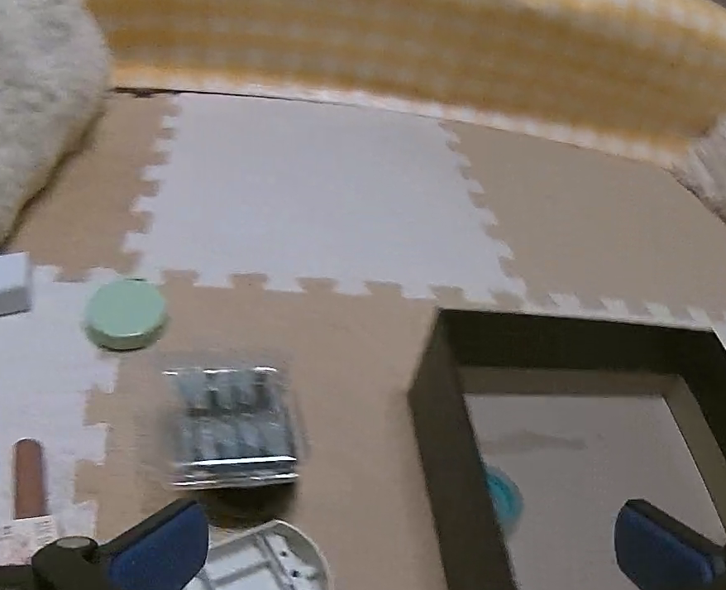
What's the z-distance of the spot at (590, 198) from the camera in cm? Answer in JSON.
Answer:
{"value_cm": 60.2}
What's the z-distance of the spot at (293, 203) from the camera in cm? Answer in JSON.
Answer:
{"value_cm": 48.8}
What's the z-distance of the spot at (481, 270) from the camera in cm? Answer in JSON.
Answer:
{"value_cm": 47.0}
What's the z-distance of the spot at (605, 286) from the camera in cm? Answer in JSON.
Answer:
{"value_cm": 48.9}
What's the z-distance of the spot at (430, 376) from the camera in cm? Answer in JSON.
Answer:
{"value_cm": 32.0}
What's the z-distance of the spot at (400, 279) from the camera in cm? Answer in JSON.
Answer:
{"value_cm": 44.1}
